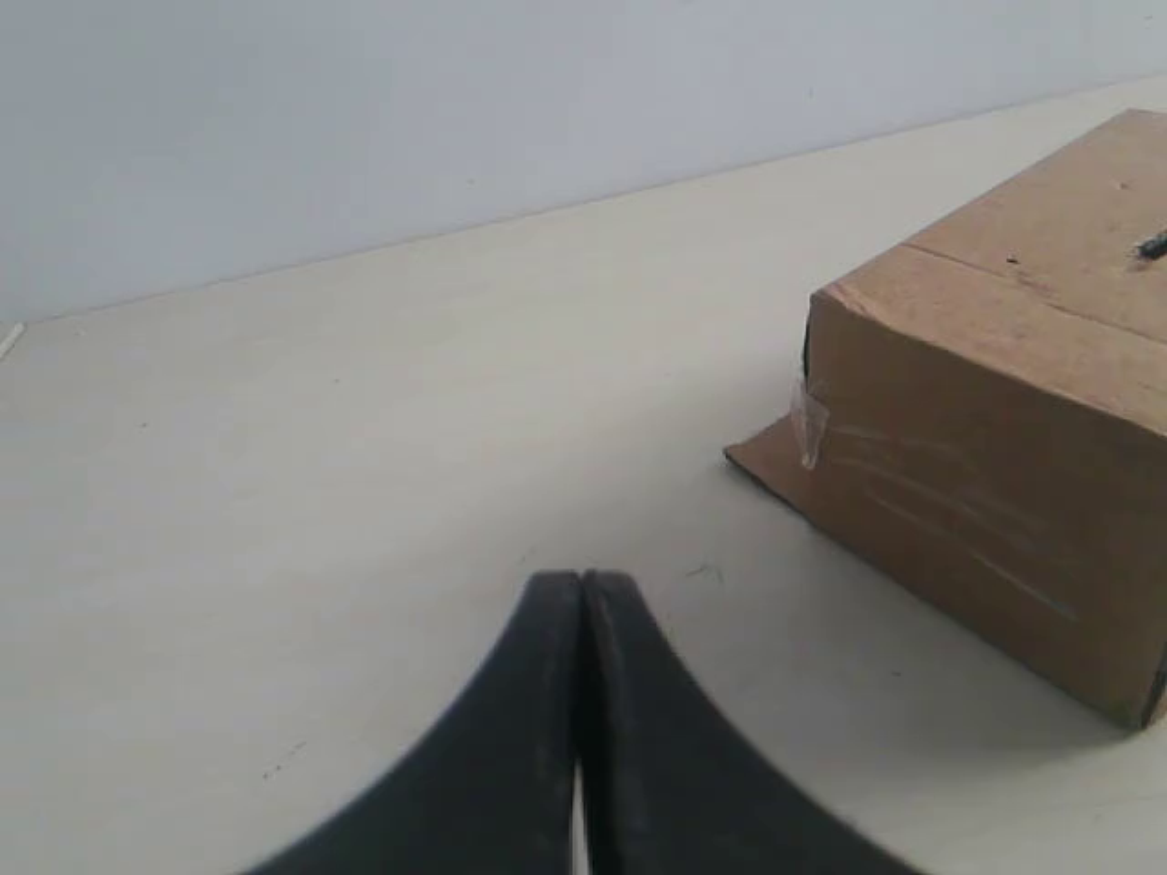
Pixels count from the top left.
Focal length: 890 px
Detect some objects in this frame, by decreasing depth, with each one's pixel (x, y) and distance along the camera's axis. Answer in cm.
1. small black object: [1153, 248], 29.1 cm
2. brown cardboard box: [980, 414], 26.5 cm

